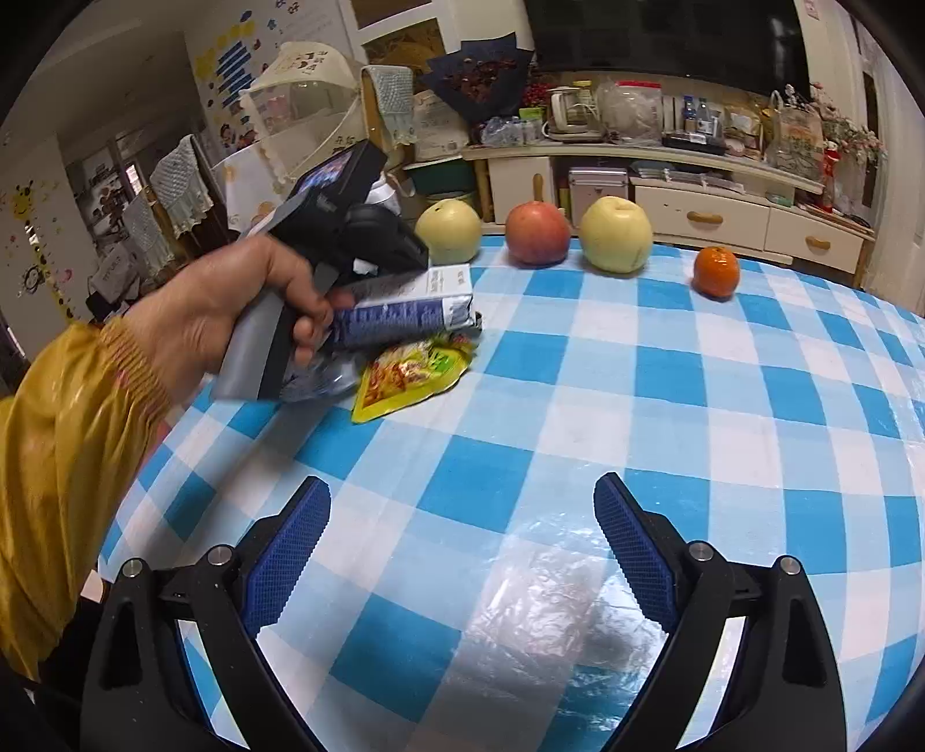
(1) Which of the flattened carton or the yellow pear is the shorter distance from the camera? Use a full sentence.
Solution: In the comparison between the flattened carton and the yellow pear, the closer to the camera is the flattened carton.
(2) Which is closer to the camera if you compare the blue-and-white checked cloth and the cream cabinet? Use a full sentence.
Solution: Depth-wise, of the blue-and-white checked cloth and the cream cabinet, the nearer is the blue-and-white checked cloth.
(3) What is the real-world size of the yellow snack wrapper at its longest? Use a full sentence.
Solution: The true length of the yellow snack wrapper, not its pixel size, is 9.5 cm.
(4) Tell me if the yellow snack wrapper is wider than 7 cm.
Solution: no
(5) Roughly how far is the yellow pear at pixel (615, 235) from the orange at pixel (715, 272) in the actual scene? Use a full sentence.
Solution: The estimated distance from the orange to the yellow pear is 10.6 cm.
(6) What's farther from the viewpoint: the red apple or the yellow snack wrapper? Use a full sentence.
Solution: Between the red apple and the yellow snack wrapper, the object deeper in the scene is the red apple.
